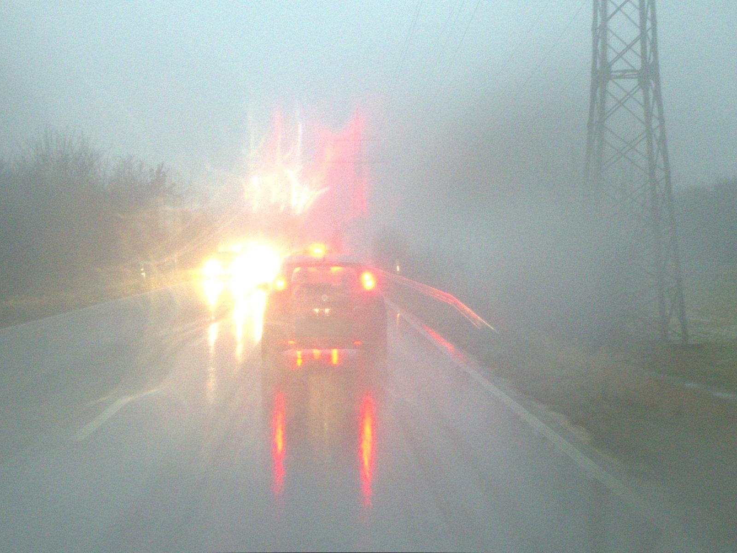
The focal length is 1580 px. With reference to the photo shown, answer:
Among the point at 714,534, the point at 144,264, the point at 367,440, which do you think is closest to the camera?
the point at 714,534

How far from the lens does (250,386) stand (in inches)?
767

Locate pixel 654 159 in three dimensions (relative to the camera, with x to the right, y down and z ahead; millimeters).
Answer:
(5239, -2126, 28996)

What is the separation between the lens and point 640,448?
1212cm

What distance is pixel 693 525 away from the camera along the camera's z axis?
9153 millimetres

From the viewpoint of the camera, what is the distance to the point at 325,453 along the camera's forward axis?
770 inches

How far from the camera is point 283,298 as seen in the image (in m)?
19.7

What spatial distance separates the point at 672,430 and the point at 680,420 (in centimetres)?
137

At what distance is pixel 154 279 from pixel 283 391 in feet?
129

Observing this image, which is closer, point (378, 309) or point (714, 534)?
point (714, 534)

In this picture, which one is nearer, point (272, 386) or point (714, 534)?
point (714, 534)

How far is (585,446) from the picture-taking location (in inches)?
528

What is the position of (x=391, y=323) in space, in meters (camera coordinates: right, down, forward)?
(0.28, 0.58, 19.82)

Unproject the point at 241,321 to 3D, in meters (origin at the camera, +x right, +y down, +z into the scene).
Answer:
(-1.58, 0.56, 19.54)

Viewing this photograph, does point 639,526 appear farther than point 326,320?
No

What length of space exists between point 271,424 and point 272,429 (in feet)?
0.24

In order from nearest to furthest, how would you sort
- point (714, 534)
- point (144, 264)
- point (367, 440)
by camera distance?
point (714, 534)
point (367, 440)
point (144, 264)

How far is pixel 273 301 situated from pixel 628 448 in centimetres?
814

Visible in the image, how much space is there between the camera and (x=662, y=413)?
14.7 meters

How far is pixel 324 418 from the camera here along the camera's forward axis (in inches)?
774

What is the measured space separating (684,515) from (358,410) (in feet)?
34.2

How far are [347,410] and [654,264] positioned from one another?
1106cm

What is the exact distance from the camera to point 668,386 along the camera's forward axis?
15.3m
